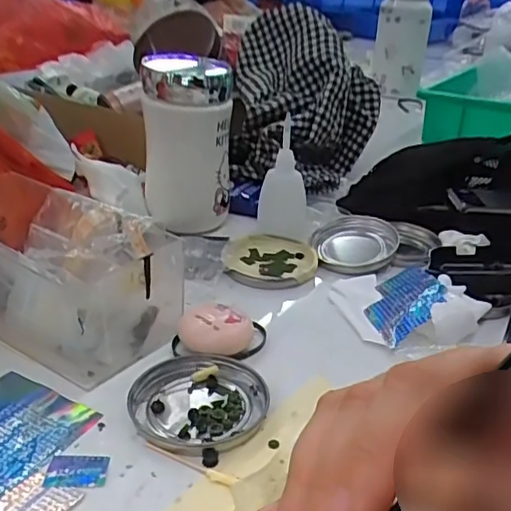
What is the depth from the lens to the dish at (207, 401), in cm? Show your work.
Edge pixels: (127, 405), (269, 405)
Physical size across the view ≈ 8.4 cm
Size in the image = 269 - 127 = 142 px
Focal length ≈ 580 px
Depth = focal length · physical size / size in the image = 580 · 8.4 / 142 = 34.3 cm
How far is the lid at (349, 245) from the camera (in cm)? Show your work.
Edge pixels: (310, 242), (399, 242)
Physical size across the view ≈ 8.1 cm
Size in the image = 399 - 310 = 89 px
Depth = focal length · physical size / size in the image = 580 · 8.1 / 89 = 52.8 cm
